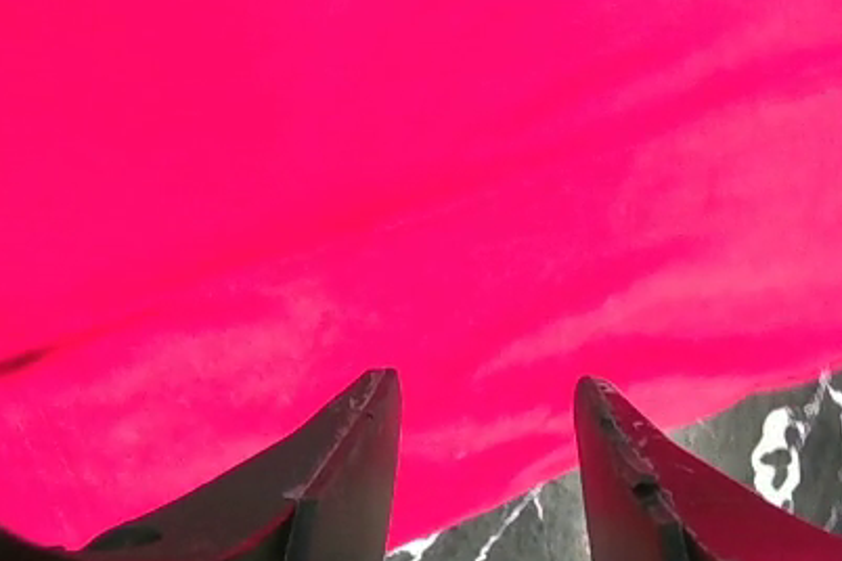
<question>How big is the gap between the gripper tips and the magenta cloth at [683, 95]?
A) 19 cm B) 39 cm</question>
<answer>A)</answer>
